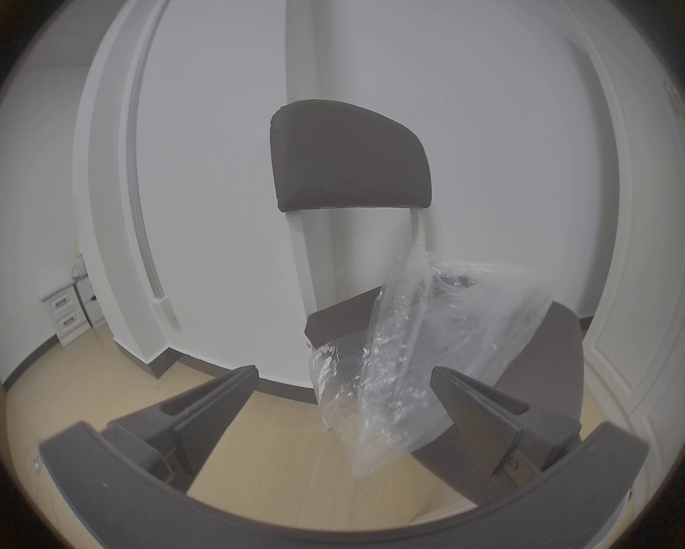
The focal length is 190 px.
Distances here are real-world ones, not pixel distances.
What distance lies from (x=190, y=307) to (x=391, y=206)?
2.275 ft

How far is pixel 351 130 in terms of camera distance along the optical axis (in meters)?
0.286

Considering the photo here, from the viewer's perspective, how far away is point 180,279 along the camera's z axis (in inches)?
20.10

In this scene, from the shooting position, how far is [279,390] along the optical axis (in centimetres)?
58.0

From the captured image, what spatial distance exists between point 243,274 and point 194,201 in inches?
9.56

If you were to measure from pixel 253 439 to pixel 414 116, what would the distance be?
44.18 inches

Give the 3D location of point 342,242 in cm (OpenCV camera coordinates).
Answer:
(-0.2, -11.1, 65.0)

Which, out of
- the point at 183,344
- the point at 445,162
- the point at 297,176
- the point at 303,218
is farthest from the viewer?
the point at 183,344

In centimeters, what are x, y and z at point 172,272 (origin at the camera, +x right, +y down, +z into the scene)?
(-57.5, -0.7, 51.0)

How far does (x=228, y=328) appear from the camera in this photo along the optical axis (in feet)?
1.732

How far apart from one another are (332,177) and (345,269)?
423 mm

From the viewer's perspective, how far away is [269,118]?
1.005 ft

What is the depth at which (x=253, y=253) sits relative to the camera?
0.420 m

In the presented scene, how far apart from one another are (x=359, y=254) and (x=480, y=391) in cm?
60.7

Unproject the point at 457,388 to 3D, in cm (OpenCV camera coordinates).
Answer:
(5.1, 5.0, 6.8)

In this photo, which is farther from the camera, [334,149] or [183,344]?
[183,344]

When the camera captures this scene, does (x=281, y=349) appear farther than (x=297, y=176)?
Yes

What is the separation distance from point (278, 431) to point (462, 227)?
892 mm

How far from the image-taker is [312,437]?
45.7 centimetres

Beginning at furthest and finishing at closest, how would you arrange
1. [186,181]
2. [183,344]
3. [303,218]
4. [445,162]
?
[183,344] → [445,162] → [186,181] → [303,218]

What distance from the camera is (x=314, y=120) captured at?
0.250 m

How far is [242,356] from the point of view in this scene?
22.14 inches
